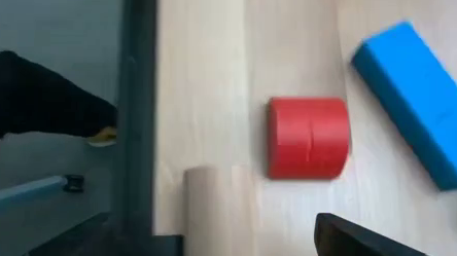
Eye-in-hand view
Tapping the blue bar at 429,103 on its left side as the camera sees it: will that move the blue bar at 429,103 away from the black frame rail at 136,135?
yes
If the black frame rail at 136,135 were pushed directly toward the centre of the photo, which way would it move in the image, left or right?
right
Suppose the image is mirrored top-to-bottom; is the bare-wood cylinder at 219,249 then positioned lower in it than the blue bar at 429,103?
no
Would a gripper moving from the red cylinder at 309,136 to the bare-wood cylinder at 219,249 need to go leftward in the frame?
yes
